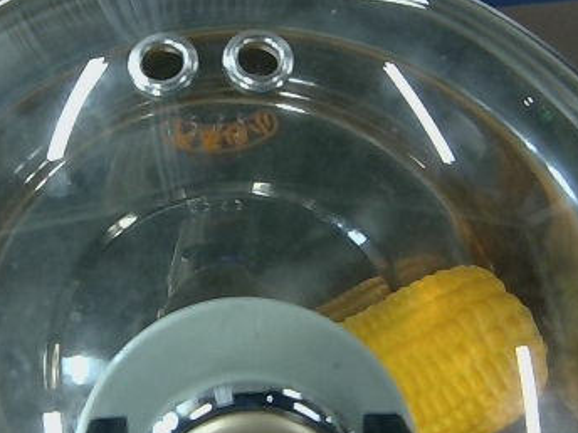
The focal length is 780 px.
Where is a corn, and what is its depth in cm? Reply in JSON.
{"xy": [447, 334], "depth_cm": 22.8}
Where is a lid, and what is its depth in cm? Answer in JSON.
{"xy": [168, 130], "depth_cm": 23.0}
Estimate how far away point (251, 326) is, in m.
0.156
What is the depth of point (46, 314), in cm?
23.7
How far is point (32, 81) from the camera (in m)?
0.213
